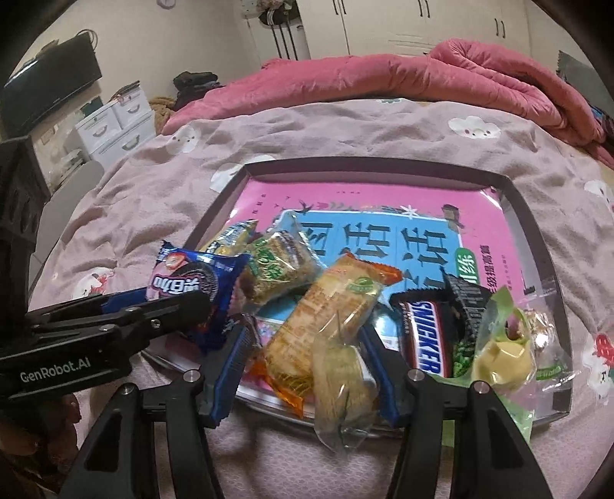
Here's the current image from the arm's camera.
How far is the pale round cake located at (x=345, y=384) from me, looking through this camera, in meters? 0.090 m
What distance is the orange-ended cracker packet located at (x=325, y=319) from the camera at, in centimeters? 12.6 cm
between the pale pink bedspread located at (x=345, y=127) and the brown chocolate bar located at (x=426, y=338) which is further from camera the pale pink bedspread
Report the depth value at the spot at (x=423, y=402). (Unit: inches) 2.4 in
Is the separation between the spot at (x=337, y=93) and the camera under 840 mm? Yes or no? yes
